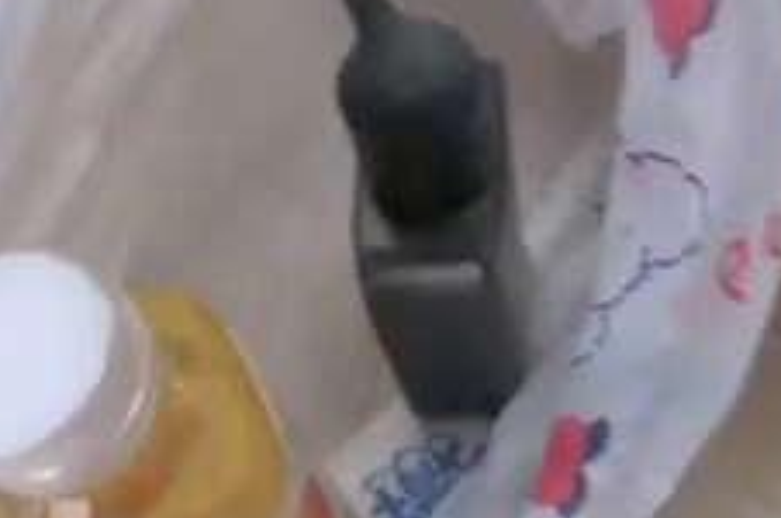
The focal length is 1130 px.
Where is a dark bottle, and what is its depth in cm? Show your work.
Location: (440, 253)
Endpoints: (352, 205), (514, 187)
Apparent span = √((514 − 352)² + (205 − 187)²) = 163 px
Actual span ≈ 4.1 cm
Distance = focal length × actual span / apparent span = 1130 × 4.1 / 163 = 28.4 cm
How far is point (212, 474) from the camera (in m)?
0.22
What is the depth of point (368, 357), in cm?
35.3
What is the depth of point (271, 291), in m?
0.37
